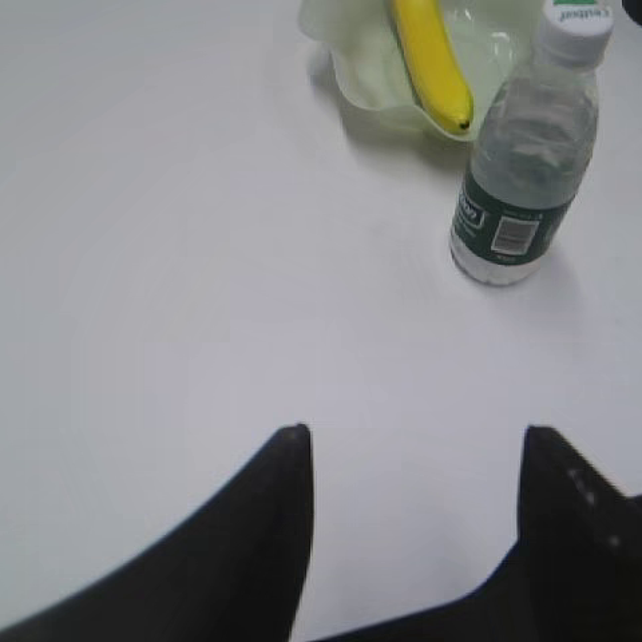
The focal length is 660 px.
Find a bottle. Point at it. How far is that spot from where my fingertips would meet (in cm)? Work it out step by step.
Where the fingertips would meet: at (416, 491), depth ≈ 12.0 cm
Bottle: at (530, 157), depth ≈ 31.8 cm
Forward = object depth − fingertip depth = 31.8 − 12.0 = 19.8 cm
Right of the fingertips ≈ 6.0 cm
Down from the fingertips ≈ -10.3 cm
Distance = √(forward² + right² + down²) = √(19.8² + 6.0² + (-10.3)²) = 23.1 cm
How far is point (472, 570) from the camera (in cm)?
31.7
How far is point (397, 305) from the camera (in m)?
0.39
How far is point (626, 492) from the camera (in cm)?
34.5
